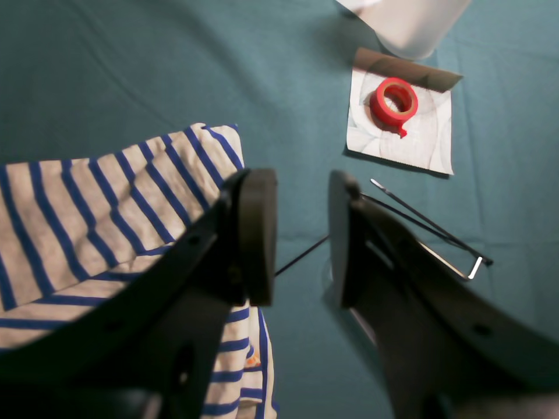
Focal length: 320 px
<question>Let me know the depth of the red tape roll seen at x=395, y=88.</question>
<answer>approximately 33.0cm</answer>
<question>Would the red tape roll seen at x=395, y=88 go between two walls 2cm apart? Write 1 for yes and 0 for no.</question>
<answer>0</answer>
